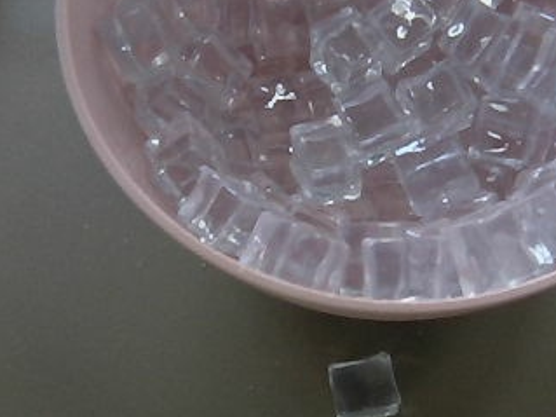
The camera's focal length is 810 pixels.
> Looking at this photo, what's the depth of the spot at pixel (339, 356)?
28.4 cm
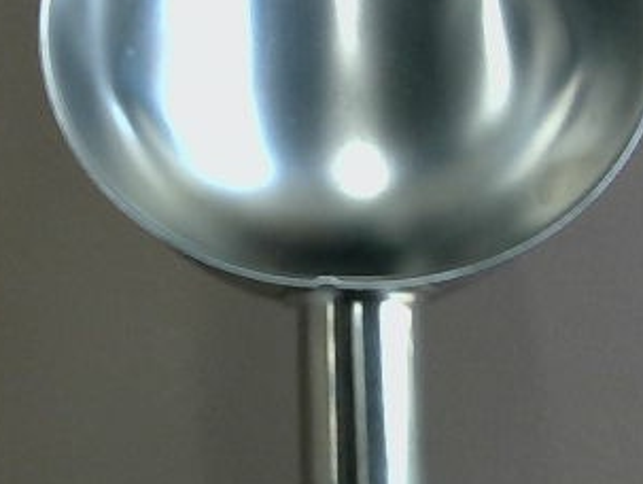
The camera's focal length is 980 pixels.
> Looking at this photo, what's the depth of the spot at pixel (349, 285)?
12.0 cm
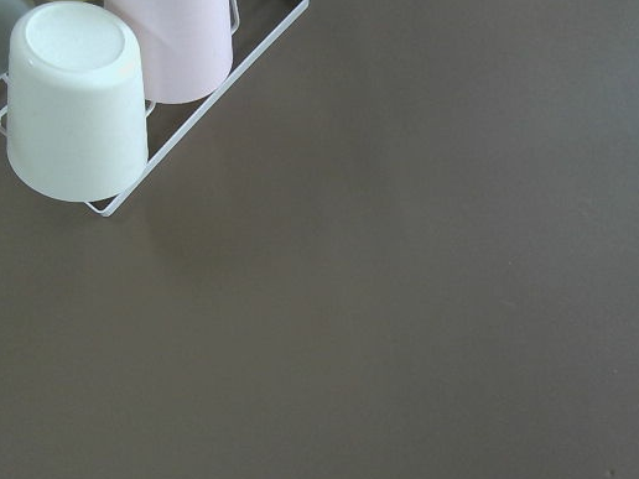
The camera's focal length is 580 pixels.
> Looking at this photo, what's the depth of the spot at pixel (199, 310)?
39.8 cm
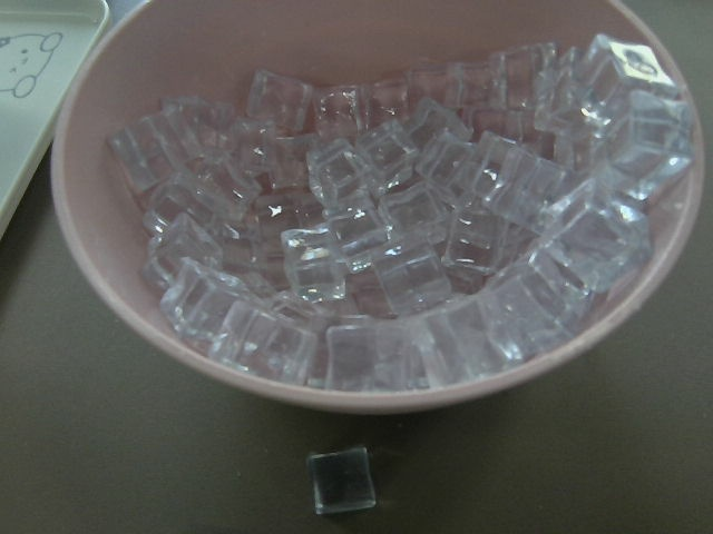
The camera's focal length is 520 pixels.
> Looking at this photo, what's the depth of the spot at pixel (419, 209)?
21.8 cm
